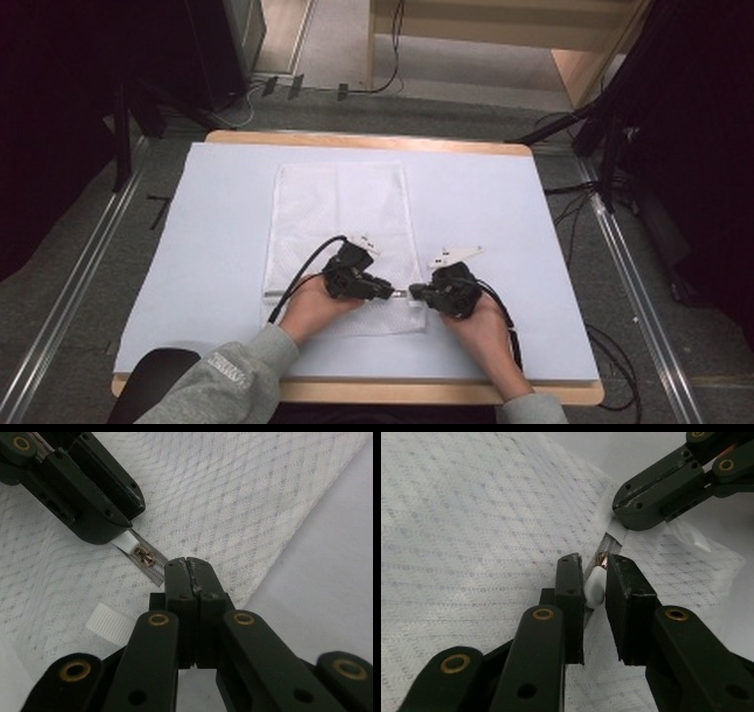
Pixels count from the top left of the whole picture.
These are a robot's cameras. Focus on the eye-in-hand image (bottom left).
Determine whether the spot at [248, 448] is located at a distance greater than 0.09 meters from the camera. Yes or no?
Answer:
yes
